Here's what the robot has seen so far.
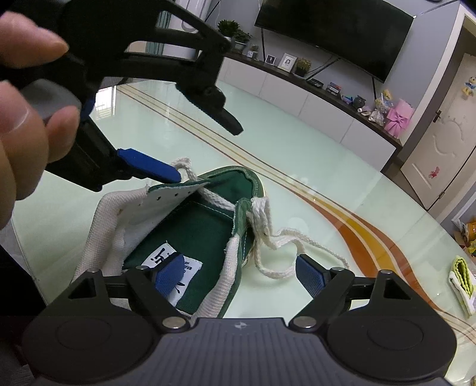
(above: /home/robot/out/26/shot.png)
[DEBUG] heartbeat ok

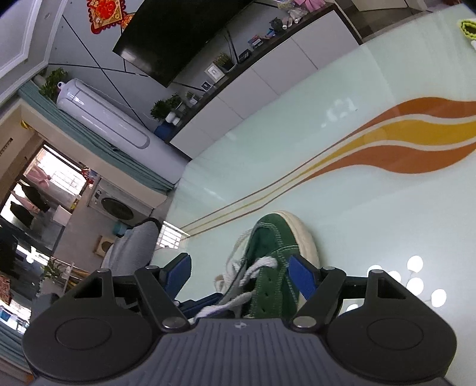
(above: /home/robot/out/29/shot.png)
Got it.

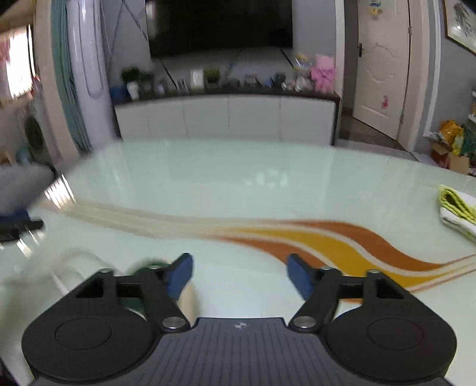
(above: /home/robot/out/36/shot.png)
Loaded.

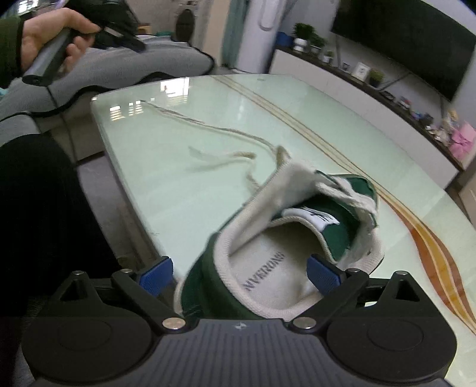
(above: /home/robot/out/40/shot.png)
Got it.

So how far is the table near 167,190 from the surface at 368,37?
I'd say 217 cm.
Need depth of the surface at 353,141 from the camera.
Estimated at 47 cm.
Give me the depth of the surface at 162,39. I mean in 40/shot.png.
102 cm from the camera.
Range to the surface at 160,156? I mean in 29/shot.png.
The surface at 160,156 sits about 241 cm away.
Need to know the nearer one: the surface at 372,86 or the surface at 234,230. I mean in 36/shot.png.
Looks like the surface at 234,230.
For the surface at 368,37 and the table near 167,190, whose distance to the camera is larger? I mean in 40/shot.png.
The surface at 368,37 is the farther one.
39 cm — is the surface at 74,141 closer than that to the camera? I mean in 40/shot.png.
No
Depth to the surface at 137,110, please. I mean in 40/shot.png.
The camera is 35 cm from the surface at 137,110.
